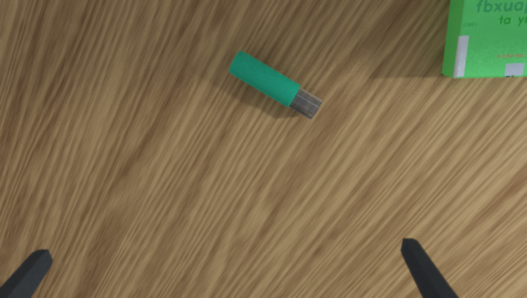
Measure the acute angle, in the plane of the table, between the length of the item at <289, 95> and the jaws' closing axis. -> approx. 31 deg
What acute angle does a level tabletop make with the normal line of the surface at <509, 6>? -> approx. 90 deg
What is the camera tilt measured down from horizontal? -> approx. 70 deg
